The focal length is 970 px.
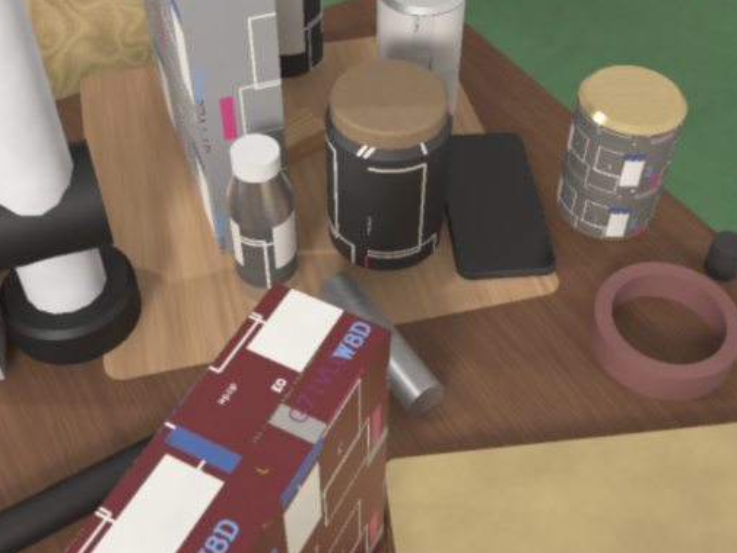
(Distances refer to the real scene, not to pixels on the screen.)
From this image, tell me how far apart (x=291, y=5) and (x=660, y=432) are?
43.5cm

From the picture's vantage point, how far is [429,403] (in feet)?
2.009

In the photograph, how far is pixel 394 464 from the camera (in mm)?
580

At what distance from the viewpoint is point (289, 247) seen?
2.121ft

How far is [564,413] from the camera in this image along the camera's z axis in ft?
2.026

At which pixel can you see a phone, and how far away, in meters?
[495, 209], 0.723 meters

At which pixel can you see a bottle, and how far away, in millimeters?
(261, 218), 612 millimeters

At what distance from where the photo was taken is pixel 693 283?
657 mm

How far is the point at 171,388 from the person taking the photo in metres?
0.629

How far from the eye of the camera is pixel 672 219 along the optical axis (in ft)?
2.394

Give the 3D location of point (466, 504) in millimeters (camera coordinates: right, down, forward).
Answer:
(57, 131, 564)

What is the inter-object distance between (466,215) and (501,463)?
0.209 m

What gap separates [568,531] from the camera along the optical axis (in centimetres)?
55.3

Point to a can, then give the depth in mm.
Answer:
(619,151), 646 mm

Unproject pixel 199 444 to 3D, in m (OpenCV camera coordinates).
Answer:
(-0.063, 0.063, 0.371)
